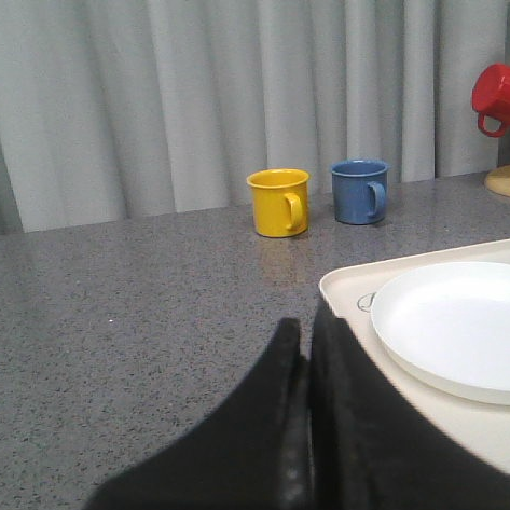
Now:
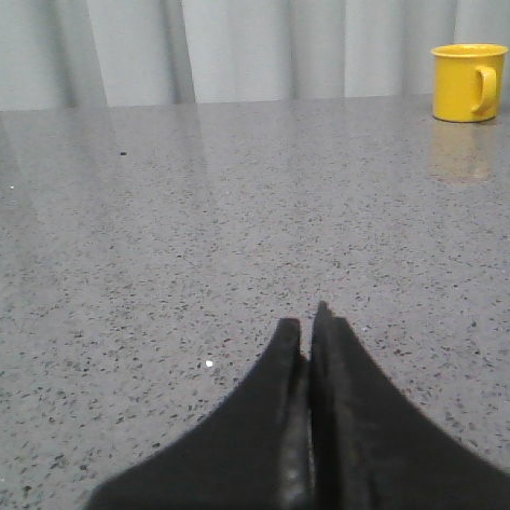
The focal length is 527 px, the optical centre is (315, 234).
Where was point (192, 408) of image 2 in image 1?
out of view
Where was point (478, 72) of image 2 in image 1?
[286, 199]
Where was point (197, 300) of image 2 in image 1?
[51, 490]
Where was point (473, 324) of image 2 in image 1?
hidden
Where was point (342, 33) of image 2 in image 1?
[167, 158]
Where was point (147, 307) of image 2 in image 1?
[4, 508]
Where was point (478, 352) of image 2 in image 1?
hidden
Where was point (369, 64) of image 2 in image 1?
[195, 183]
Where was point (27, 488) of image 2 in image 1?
out of view
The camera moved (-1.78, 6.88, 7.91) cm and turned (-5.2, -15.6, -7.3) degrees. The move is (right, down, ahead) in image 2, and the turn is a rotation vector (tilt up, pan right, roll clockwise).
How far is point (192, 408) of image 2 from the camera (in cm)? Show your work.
In image 1: out of view, so can't triangulate
Depth ≈ 20.1 cm
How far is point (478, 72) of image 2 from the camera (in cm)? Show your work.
In image 1: (286, 199)
Lens distortion: small
Without the rotation = (286, 199) rotated by (5.2, 15.6, 7.3) degrees = (440, 155)
Disparity in y = 155 - 72 = 83 px
Pixels from centre = 155 - 234 = -79 px
Depth = (focal length × move down - pixels from centre × move ahead) / disparity = (527 × 6.88 - (-79) × 7.91) / 83 = (3625.76 - (-624.89)) / 83 = 4250.65 / 83 = 51.2 cm
